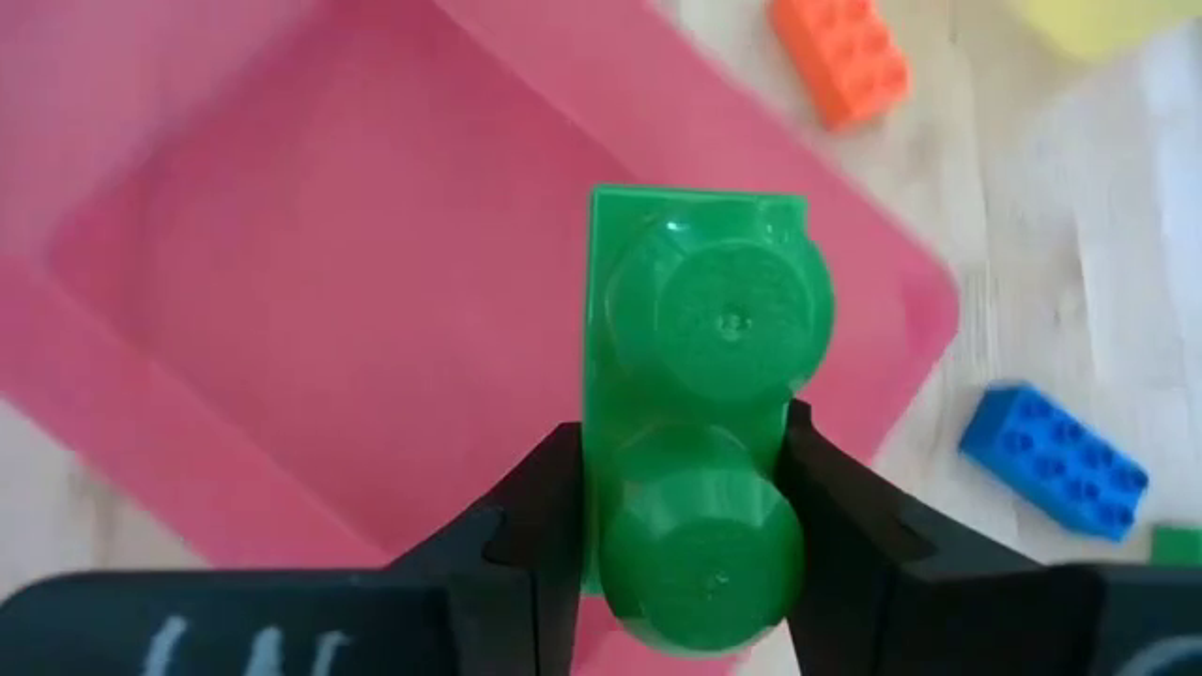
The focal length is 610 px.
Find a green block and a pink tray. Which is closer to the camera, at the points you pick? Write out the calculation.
Green block: pixel (710, 293), depth ≈ 7.1 cm
Pink tray: pixel (303, 171), depth ≈ 21.4 cm
Depths: 7.1 < 21.4
Closer to the camera: green block
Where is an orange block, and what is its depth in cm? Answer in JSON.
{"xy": [832, 30], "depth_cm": 24.3}
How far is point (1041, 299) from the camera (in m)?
0.264
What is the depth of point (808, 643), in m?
0.079
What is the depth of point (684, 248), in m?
0.071
